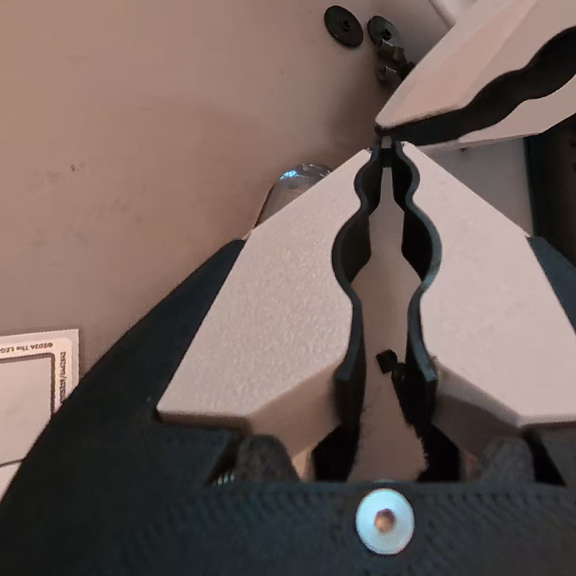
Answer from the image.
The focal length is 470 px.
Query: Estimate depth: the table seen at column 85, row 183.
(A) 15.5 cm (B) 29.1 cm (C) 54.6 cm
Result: (A) 15.5 cm
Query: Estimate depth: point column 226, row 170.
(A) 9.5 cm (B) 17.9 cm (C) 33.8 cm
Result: (B) 17.9 cm
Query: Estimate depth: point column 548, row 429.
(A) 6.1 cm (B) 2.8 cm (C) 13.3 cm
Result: (A) 6.1 cm
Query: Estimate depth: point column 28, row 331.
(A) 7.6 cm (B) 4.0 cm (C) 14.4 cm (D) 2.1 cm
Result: (C) 14.4 cm
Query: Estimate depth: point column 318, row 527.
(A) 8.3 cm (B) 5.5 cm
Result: (B) 5.5 cm
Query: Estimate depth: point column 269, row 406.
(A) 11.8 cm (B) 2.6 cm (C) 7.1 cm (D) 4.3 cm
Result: (C) 7.1 cm
